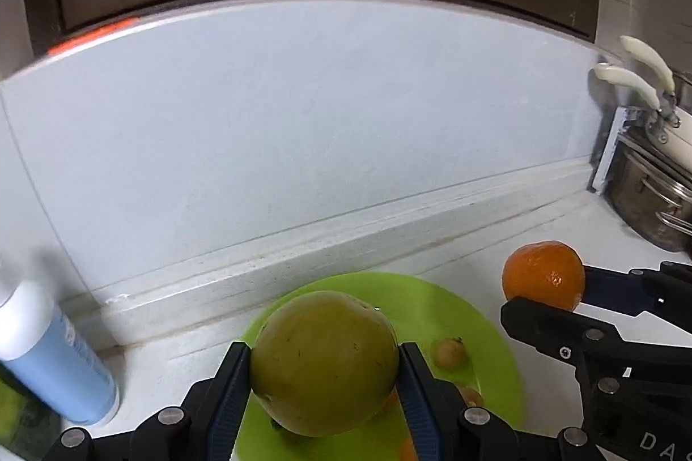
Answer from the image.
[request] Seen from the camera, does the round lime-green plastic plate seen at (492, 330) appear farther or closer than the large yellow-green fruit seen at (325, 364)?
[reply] farther
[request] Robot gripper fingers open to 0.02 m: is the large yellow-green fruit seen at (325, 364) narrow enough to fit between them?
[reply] No
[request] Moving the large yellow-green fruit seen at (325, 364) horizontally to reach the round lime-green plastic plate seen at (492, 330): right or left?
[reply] right
